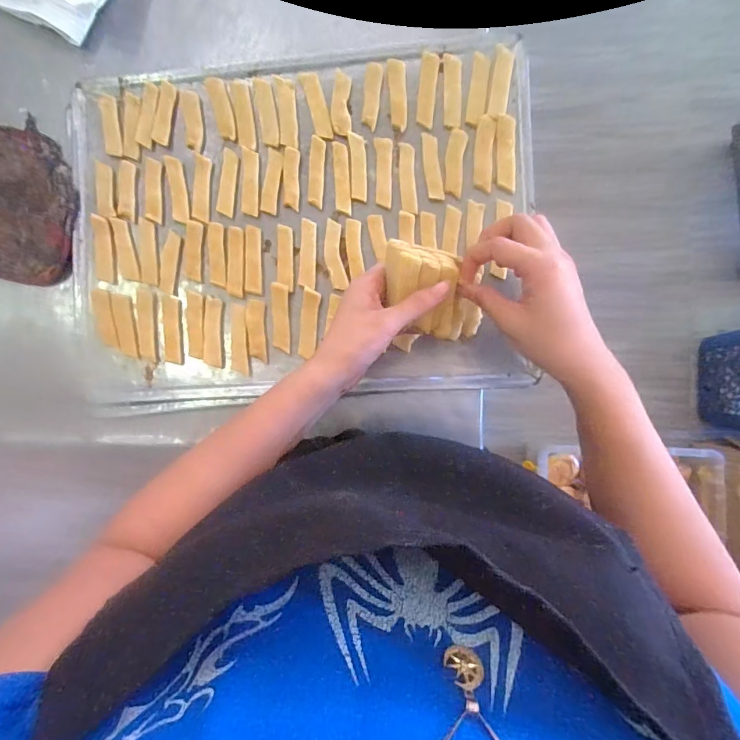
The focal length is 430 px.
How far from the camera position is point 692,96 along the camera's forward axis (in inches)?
44.00

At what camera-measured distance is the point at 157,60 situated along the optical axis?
451mm

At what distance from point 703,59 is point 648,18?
7.11 inches

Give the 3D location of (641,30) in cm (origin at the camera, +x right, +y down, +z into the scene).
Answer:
(72.1, -90.2, 114.9)

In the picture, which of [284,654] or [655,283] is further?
[655,283]

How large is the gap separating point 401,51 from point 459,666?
0.484 metres

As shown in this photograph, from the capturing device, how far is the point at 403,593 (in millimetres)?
163

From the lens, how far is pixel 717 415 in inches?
41.45

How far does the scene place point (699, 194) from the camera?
114.1 cm

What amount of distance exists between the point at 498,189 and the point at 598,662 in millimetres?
369

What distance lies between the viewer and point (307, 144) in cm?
42.0

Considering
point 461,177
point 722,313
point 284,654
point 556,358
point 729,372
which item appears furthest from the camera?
point 722,313

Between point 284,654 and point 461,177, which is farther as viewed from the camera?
point 461,177

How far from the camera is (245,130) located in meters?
0.427

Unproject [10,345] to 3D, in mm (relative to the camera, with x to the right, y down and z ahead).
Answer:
(-390, -26, 469)

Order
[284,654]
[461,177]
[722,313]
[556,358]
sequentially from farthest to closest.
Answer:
[722,313]
[461,177]
[556,358]
[284,654]

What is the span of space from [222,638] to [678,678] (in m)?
0.158

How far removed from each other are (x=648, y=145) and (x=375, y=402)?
121.8cm

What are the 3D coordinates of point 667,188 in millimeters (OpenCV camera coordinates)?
(802, -488, 1165)

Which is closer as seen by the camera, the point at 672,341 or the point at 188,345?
the point at 188,345

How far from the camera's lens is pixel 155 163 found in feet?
1.428

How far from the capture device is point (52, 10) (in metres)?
0.433

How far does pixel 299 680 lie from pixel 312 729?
13 millimetres
